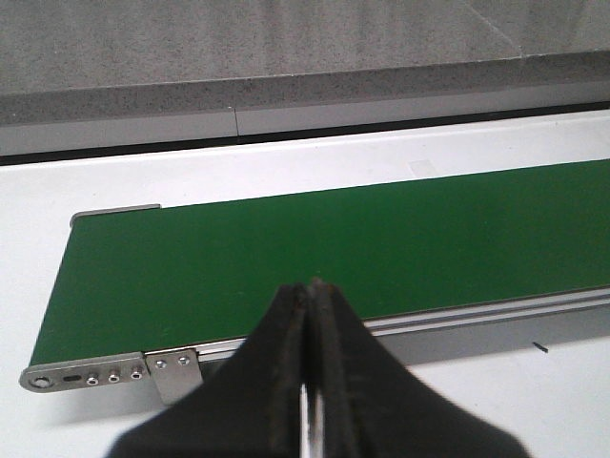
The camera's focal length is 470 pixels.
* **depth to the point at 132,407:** 36.3cm
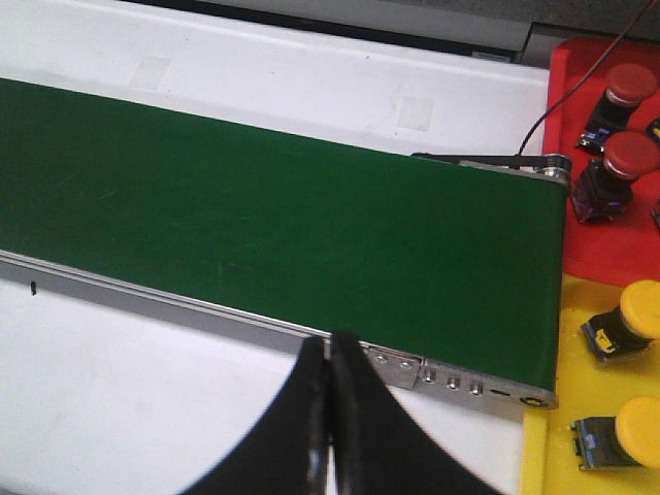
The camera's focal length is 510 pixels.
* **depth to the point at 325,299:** 32.9cm
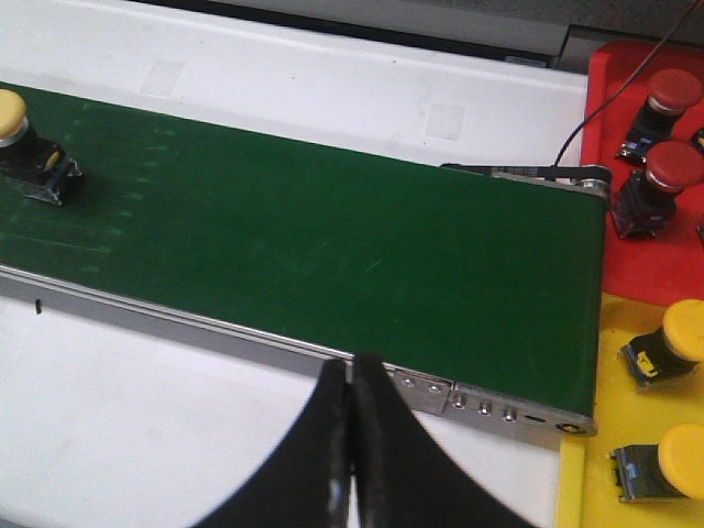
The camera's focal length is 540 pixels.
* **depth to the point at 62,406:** 38.1cm
